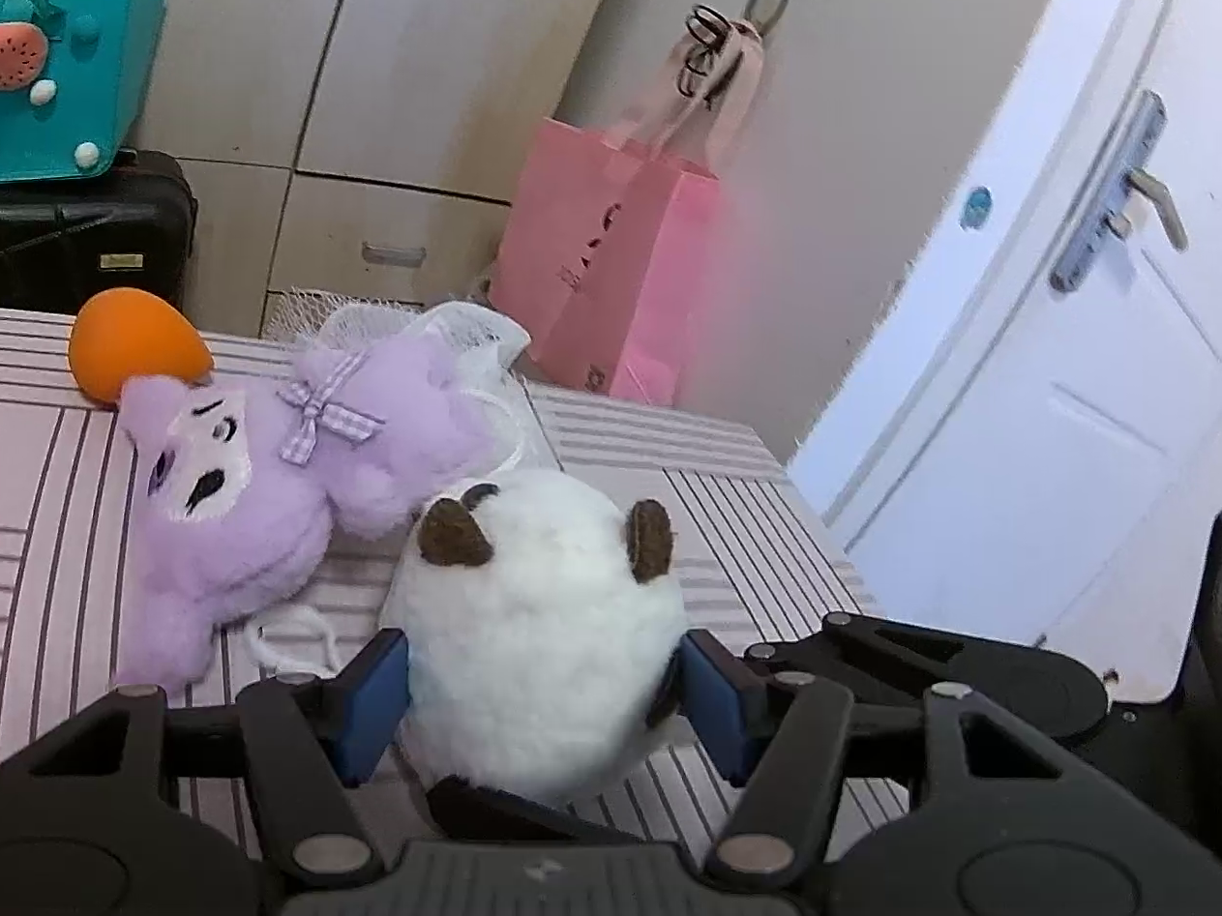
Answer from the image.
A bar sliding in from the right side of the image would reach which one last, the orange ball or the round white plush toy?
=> the orange ball
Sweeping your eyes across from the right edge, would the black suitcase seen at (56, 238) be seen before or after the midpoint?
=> after
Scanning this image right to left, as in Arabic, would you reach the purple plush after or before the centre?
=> after
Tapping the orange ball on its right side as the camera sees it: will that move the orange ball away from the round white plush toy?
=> yes
